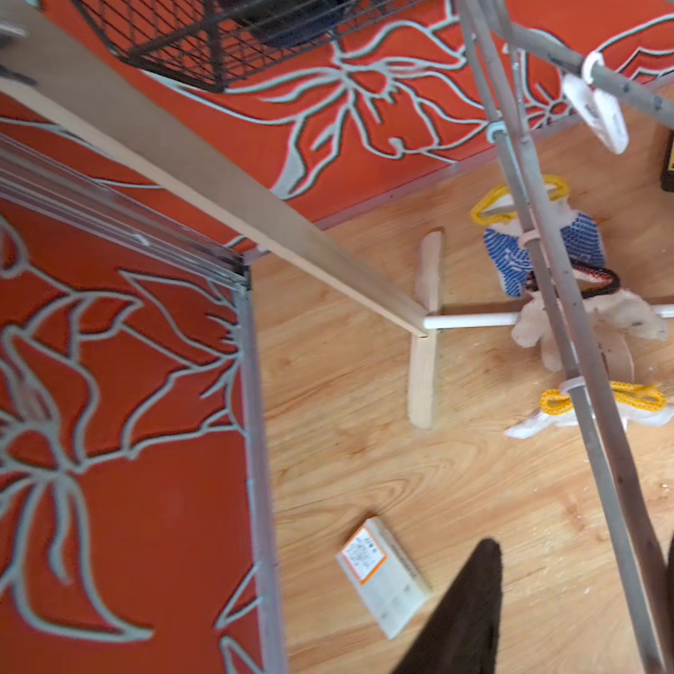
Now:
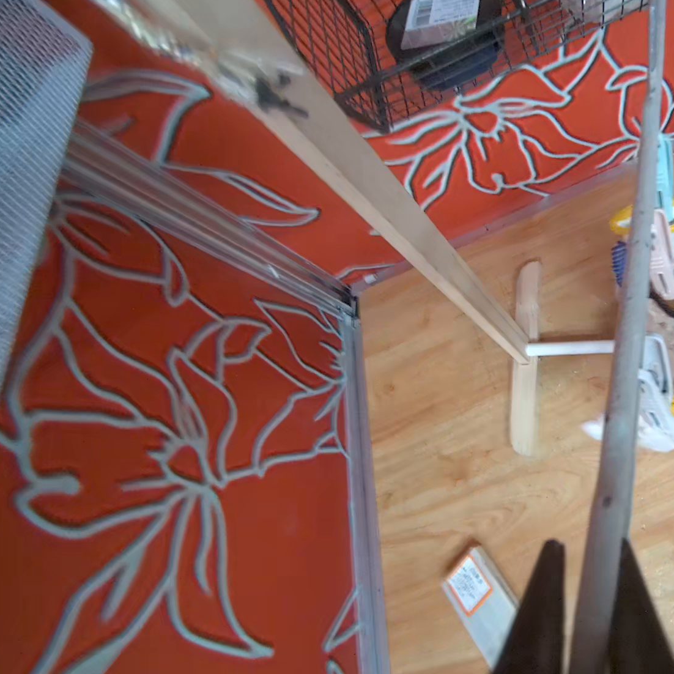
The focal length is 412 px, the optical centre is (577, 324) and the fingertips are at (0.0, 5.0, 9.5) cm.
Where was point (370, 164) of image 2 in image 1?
[174, 135]
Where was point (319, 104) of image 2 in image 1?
[69, 67]
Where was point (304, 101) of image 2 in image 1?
[30, 59]
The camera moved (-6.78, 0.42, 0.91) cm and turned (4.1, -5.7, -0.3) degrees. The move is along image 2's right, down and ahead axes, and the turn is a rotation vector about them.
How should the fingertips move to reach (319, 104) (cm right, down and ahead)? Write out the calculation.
Match in image 1: (69, 67)
Lens distortion: small
Without the rotation = (69, 67) rotated by (-4.1, 5.7, 0.3) degrees = (178, 128)
Disparity in x = 178 - 319 = -141 px
Pixels from centre = 178 - 577 = -399 px
Depth = (focal length * move right - pixels from centre * move ahead) / disparity = (412 * (-6.78) - (-399) * 0.91) / (-141) = (-2793.36 - (-363.09)) / (-141) = -2430.27 / (-141) = 17.2 cm
Right of the camera: about -10.8 cm
Down from the camera: about -8.6 cm
Offset = (right, down, depth) - fingertips = (-10.8, -8.6, 17.2) - (0.0, 5.0, 9.5) = (-10.8, -13.6, 7.7) cm
Between the fingers? no
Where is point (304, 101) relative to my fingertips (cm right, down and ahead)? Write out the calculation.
Match in image 1: (30, 59)
Lens distortion: small
Without the rotation = (30, 59) rotated by (-4.1, 5.7, 0.3) degrees = (149, 123)
Disparity in x = 149 - 304 = -155 px
Pixels from centre = 149 - 577 = -428 px
Depth = (focal length * move right - pixels from centre * move ahead) / disparity = (412 * (-6.78) - (-428) * 0.91) / (-155) = (-2793.36 - (-389.48)) / (-155) = -2403.88 / (-155) = 15.5 cm
Right of the camera: about -10.3 cm
Down from the camera: about -7.9 cm
Offset = (right, down, depth) - fingertips = (-10.3, -7.9, 15.5) - (0.0, 5.0, 9.5) = (-10.3, -12.9, 6.0) cm
Between the fingers? no
